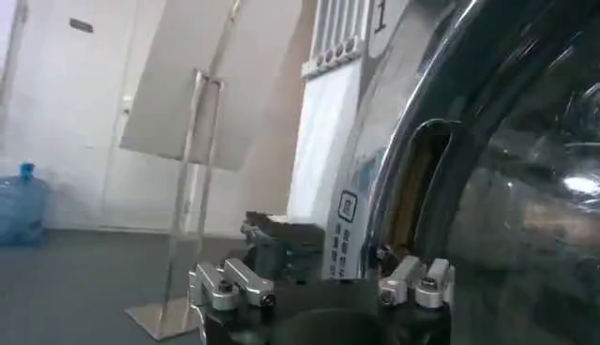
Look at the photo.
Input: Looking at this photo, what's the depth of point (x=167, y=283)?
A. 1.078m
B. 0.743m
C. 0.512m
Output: A. 1.078m
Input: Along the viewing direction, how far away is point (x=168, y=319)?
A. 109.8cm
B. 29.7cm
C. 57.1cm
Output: A. 109.8cm
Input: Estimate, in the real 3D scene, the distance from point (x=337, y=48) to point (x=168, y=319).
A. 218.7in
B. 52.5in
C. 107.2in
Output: B. 52.5in
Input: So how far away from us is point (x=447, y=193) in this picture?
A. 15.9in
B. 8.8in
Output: B. 8.8in
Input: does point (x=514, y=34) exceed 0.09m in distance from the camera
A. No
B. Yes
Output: B. Yes
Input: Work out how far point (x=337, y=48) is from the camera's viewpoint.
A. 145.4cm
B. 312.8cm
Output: A. 145.4cm
